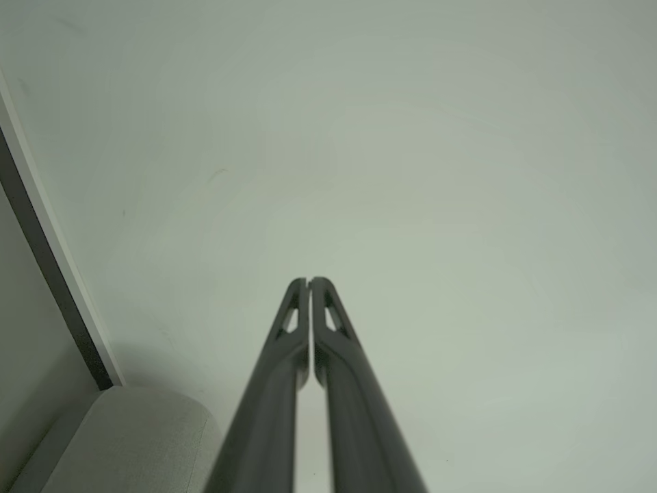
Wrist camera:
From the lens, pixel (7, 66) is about 43 cm away.
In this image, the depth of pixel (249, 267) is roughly 62 cm.
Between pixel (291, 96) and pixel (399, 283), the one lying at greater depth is pixel (399, 283).
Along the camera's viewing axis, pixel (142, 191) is 54 cm out.
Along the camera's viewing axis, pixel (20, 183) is 51 cm out.
